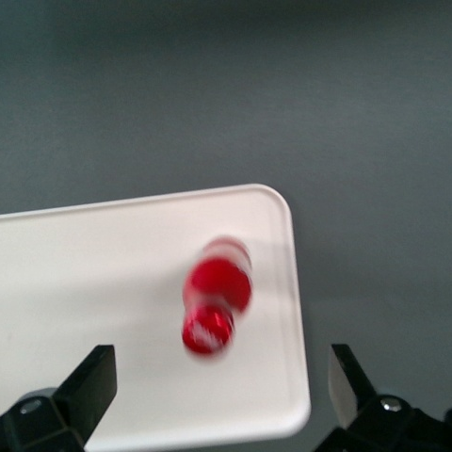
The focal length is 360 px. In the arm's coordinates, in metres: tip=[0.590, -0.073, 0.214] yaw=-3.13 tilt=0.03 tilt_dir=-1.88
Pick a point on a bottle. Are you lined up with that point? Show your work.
Bottle: at (216, 304)
Where the gripper would land: (223, 319)
Gap right in the picture ≈ -0.005 m
Gap up in the picture ≈ 0.006 m
Picture right, in the arm's axes = (cos(yaw), sin(yaw)) = (cos(-3.13), sin(-3.13)) = (-1.000, -0.012)
Picture up, in the arm's axes = (-sin(yaw), cos(yaw)) = (0.012, -1.000)
Move = gap right · picture right + gap up · picture up = -0.005 · (-1.000, -0.012) + 0.006 · (0.012, -1.000) = (0.005, -0.006) m
New position = tip + move = (0.590, -0.073) + (0.005, -0.006) = (0.595, -0.079) m
Length of the move = √(0.005² + (-0.006)²) = 0.008 m
Lined up (within 0.02 m)? 0.008 < 0.02, so yes
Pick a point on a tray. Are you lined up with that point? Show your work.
Tray: at (49, 282)
Where the gripper would land: (223, 319)
Gap right in the picture ≈ -0.189 m
Gap up in the picture ≈ -0.022 m (measured in the arm's xy plane; from this camera angle, the point appears above the landing spot)
Picture right, in the arm's axes = (cos(yaw), sin(yaw)) = (cos(-3.13), sin(-3.13)) = (-1.000, -0.012)
Picture up, in the arm's axes = (-sin(yaw), cos(yaw)) = (0.012, -1.000)
Move = gap right · picture right + gap up · picture up = -0.189 · (-1.000, -0.012) + (-0.022) · (0.012, -1.000) = (0.189, 0.024) m
New position = tip + move = (0.590, -0.073) + (0.189, 0.024) = (0.779, -0.049) m
Length of the move = √(0.189² + 0.024²) = 0.191 m
Lined up (within 0.02 m)? 0.191 ≥ 0.02, so no
